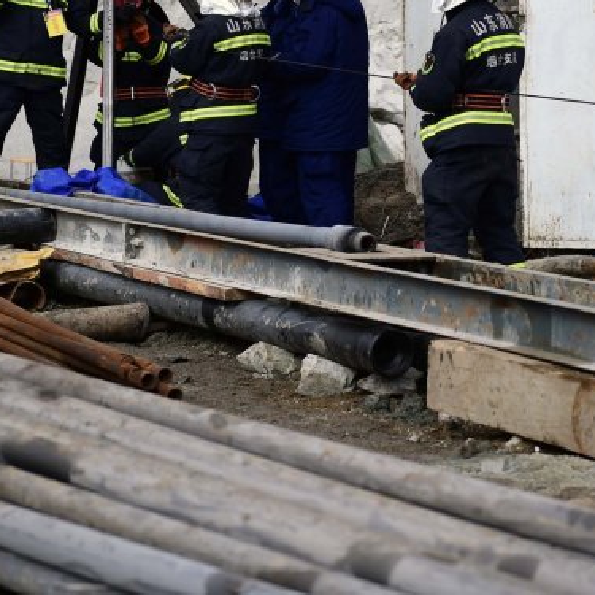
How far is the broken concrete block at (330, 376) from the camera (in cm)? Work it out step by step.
Edges: (298, 378), (356, 378)
Real size ≈ 24.0 cm
Size in pixels = 356 − 298 = 58 px
Focal length ≈ 1670 px
Distance from the camera = focal length × real size ÷ size in pixels = 1670 × 24.0 ÷ 58 = 691.0 cm
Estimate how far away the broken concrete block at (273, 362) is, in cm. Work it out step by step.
Edges: (242, 351), (297, 373)
Real size ≈ 25.7 cm
Size in pixels = √((297 − 242)² + (373 − 351)²) = 59 px
Distance from the camera = focal length × real size ÷ size in pixels = 1670 × 25.7 ÷ 59 = 727.4 cm
